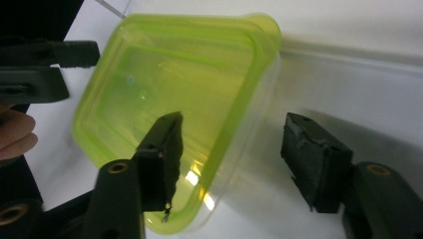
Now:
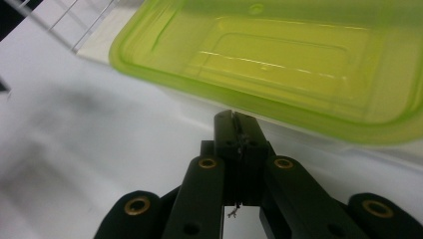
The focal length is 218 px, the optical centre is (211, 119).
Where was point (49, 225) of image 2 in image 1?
hidden
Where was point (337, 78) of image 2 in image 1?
moved
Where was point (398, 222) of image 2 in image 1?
on the gripper
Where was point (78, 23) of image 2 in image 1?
out of view
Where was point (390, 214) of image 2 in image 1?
on the gripper
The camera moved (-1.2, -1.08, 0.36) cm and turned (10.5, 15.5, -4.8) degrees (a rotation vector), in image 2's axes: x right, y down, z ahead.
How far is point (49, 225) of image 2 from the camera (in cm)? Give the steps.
In image 1: hidden, so can't triangulate
Estimated depth: about 16.0 cm
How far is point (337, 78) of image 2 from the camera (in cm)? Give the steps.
In image 1: it moved, so can't triangulate
Estimated depth: about 12.0 cm
